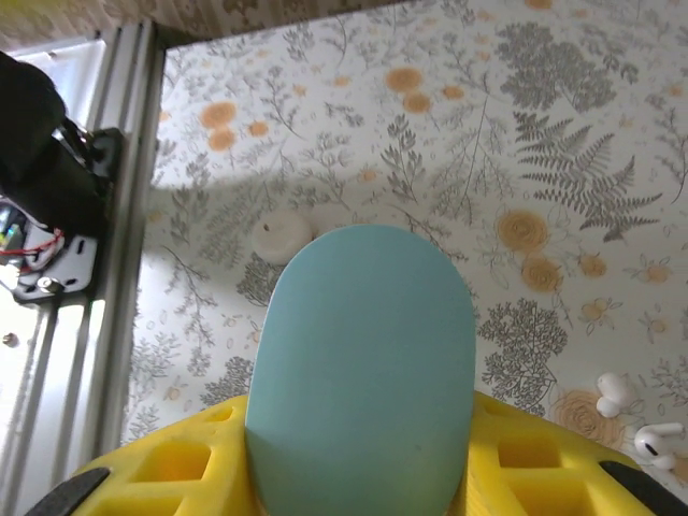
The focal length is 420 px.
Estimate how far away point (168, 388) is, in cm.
30.5
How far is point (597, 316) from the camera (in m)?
0.296
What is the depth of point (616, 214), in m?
0.336
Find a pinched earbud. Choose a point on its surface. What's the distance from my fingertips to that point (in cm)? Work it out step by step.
Where the fingertips would meet: pixel (352, 417), depth ≈ 9.3 cm
Pinched earbud: pixel (653, 448), depth ≈ 24.7 cm
Ahead = object depth - fingertip depth = 24.7 - 9.3 = 15.4 cm
Right of the fingertips ≈ 18.1 cm
Down from the fingertips ≈ 7.8 cm
Total distance = √(ahead² + right² + down²) = √(15.4² + 18.1² + 7.8²) = 25.0 cm
